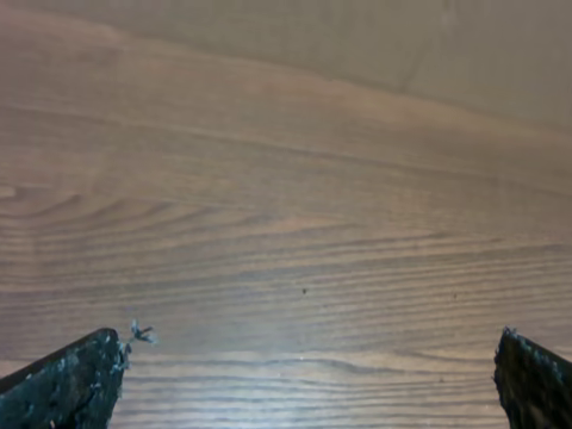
1. Camera distance of point (427, 244)?
It's 362 mm away.
2. Point (443, 33): less than 200 mm from camera? (Y/N)
N
3. I need the actual distance from point (144, 174) to point (80, 215), not the on-screen one.
60 mm
4. point (74, 80) vs point (8, 300), which is further away
Looks like point (74, 80).
5. What is the direct line distance between point (387, 268) and point (443, 33)?
Somewhere around 343 mm.
6. What's the range from the camera to point (144, 174)?
That's 327 mm.
